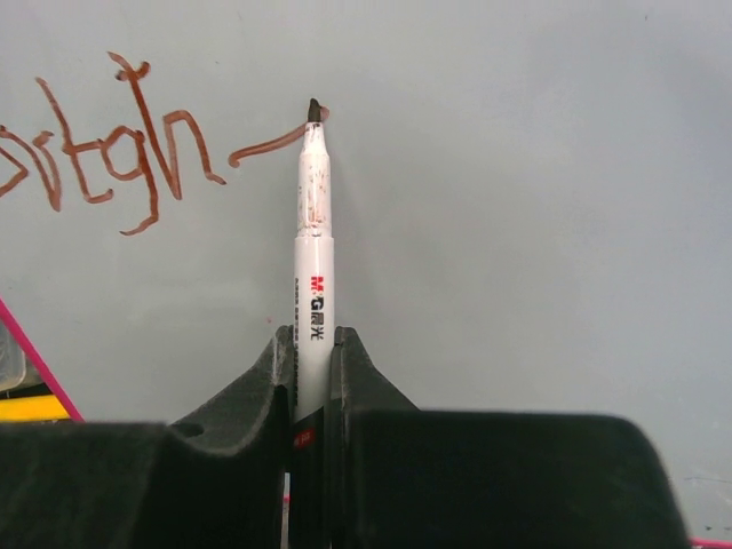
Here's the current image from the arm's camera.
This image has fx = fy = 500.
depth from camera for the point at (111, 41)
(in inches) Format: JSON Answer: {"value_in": 4.9}
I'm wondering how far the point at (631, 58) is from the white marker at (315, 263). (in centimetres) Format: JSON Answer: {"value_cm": 10.1}
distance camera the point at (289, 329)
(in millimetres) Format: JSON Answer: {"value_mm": 138}
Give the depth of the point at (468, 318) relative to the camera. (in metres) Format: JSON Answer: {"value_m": 0.187}
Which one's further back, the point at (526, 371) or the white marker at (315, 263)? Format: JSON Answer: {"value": "point at (526, 371)"}
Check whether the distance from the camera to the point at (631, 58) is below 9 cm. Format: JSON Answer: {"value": false}
